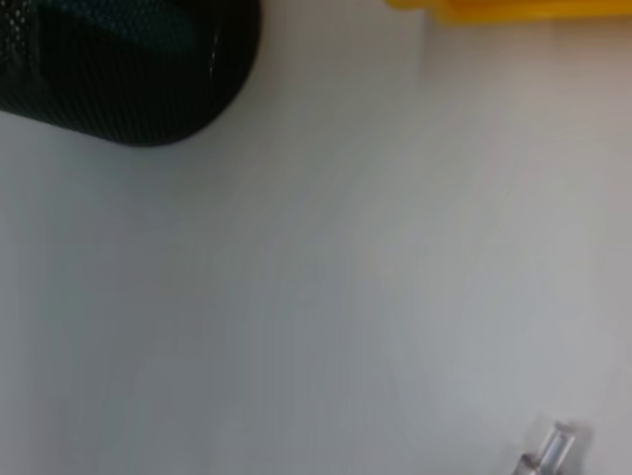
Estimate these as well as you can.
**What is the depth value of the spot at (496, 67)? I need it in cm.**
Roughly 20.2 centimeters

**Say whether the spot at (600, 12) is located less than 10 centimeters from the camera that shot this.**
No

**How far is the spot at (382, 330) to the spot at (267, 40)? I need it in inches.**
Roughly 3.8 inches

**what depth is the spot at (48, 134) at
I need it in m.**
Roughly 0.255 meters

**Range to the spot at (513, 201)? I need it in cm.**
Roughly 19.9 centimeters

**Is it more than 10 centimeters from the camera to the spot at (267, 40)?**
Yes

